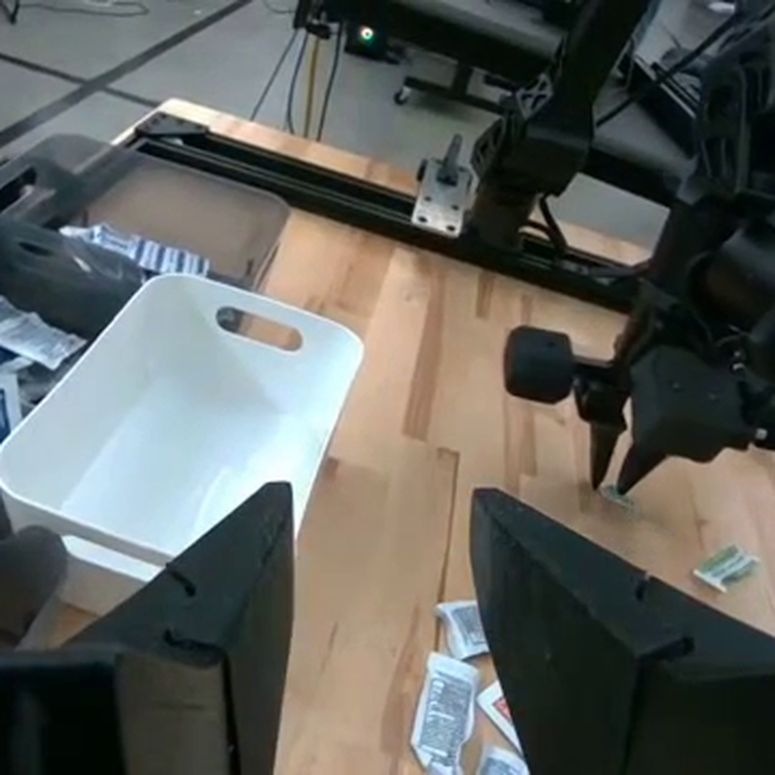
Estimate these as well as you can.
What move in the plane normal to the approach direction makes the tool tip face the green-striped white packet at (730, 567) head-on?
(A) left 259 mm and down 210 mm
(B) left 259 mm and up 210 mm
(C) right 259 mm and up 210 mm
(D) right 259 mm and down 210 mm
(D)
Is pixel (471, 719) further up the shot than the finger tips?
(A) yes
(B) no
(B)
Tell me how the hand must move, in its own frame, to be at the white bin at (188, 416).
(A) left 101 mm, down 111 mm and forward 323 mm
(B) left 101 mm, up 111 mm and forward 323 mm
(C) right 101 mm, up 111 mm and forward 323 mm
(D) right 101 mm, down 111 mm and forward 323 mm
(A)
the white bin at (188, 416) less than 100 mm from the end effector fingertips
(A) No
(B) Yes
(A)
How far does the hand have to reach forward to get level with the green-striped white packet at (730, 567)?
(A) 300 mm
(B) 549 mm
(A)
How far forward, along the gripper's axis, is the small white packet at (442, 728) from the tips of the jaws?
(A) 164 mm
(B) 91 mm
(A)
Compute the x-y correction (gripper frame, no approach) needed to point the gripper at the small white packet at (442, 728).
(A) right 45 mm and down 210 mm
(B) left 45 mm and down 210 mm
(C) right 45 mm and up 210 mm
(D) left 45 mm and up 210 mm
(A)
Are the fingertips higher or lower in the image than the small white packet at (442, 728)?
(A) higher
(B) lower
(A)
